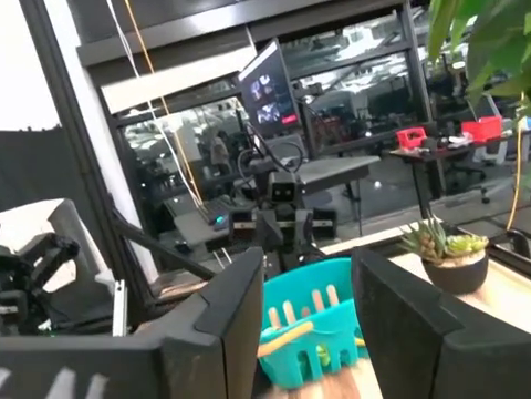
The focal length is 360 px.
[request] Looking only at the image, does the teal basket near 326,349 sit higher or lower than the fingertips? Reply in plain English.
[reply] In the image, the teal basket near 326,349 appears lower than the fingertips.
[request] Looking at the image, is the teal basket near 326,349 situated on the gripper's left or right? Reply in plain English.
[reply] Right, that's it.
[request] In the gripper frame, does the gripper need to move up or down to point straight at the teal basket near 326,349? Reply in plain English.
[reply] It's down.
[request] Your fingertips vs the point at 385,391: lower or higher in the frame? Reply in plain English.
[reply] The fingertips are higher in the frame.
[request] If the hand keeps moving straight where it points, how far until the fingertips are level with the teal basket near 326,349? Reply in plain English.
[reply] About 10.4 inches along the axis.
